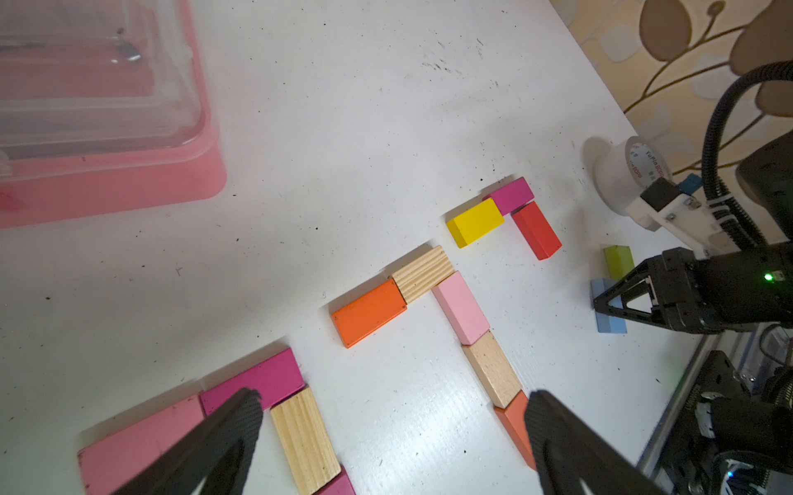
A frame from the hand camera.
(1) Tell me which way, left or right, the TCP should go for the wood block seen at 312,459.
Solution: The wood block seen at 312,459? left.
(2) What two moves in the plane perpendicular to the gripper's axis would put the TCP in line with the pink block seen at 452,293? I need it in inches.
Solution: The alignment correction needed for the pink block seen at 452,293 in the gripper's frame is 2.1 inches to the right and 2.6 inches down.
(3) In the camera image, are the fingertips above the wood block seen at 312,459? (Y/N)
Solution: Y.
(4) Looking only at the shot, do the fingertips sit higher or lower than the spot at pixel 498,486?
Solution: In the shot, the fingertips appear higher than the spot at pixel 498,486.
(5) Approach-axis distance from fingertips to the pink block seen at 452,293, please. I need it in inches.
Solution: Looks like 5.9 inches.
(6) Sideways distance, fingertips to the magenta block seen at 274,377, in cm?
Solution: About 8.6 centimetres to the left, I think.
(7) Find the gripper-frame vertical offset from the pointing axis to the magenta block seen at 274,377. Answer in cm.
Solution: The gripper should go 7.7 centimetres down.
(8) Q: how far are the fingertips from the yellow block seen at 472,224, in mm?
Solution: The yellow block seen at 472,224 is 222 millimetres away.
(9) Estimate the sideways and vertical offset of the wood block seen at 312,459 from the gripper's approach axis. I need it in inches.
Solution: The gripper should go 2.3 inches to the left and 4.7 inches down.
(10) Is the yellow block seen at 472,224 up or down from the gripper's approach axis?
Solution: It's down in the gripper's frame.
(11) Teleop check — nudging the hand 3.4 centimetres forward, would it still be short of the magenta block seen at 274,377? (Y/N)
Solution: Y
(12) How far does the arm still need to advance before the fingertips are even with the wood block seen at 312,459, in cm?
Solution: Around 4.6 centimetres to go.
